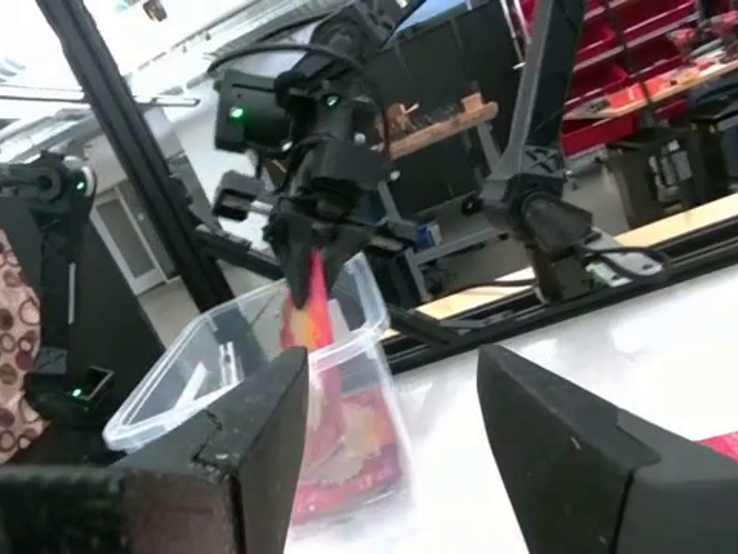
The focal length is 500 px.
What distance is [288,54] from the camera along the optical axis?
41.4cm

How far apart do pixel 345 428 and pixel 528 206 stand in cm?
29.2

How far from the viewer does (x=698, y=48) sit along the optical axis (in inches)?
107.46

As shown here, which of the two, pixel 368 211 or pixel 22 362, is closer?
pixel 368 211

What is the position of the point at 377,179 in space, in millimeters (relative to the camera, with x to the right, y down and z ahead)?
(6, -76, 389)

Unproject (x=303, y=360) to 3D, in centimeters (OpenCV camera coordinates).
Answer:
(-1.3, 1.6, 9.6)

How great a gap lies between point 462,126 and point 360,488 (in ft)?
7.525

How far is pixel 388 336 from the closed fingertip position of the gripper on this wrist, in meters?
0.478

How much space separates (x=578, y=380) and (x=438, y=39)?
3582 mm

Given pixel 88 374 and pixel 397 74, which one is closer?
pixel 88 374

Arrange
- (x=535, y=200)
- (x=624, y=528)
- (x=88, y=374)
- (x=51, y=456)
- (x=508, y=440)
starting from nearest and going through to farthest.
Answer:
(x=624, y=528)
(x=508, y=440)
(x=535, y=200)
(x=88, y=374)
(x=51, y=456)

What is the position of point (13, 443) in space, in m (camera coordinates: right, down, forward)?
(-1.483, 0.695, 1.966)

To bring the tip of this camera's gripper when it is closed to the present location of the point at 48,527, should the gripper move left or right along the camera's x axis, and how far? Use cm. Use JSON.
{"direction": "left", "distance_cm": 2.8}

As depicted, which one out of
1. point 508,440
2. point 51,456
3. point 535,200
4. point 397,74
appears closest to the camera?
point 508,440

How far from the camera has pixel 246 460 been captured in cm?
6.0

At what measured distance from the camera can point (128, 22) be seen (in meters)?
3.582

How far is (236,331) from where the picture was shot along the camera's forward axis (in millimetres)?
495

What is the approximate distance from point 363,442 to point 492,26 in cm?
376.8

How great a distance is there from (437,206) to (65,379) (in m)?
2.786

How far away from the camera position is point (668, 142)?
95.28 inches

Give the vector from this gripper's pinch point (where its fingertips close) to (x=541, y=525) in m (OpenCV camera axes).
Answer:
(0.023, 0.021, -0.030)

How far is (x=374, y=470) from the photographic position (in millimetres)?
326

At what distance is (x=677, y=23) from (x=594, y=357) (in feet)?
12.824

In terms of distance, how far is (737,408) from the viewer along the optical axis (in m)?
0.320

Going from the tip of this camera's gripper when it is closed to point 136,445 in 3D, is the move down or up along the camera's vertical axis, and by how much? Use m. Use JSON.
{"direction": "down", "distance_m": 0.080}

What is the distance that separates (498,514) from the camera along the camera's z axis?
0.314m
